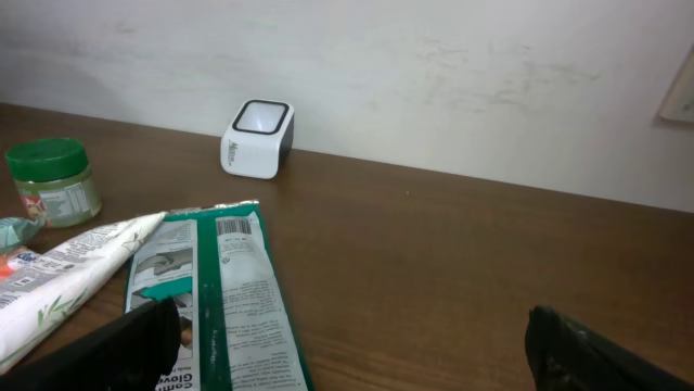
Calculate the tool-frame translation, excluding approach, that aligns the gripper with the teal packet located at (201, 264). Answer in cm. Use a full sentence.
The alignment correction needed for the teal packet located at (201, 264) in the end effector's frame is 13.9 cm left and 13.1 cm down.

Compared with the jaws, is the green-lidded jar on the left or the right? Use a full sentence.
To center on the green-lidded jar, the arm must translate left.

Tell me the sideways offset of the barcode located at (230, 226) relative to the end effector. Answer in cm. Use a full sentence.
Seen from the wrist camera, the barcode located at (230, 226) is offset from the fingertips by 13.1 cm left.

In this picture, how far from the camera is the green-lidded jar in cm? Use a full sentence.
From the viewpoint of this photo, the green-lidded jar is 35.9 cm away.

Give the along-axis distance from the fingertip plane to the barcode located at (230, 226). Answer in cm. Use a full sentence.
Looking down the gripper's axis, the fingertips are behind the barcode located at (230, 226) by 27.5 cm.

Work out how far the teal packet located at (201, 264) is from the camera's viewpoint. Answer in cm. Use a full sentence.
The distance between the lens and the teal packet located at (201, 264) is 33.9 cm.

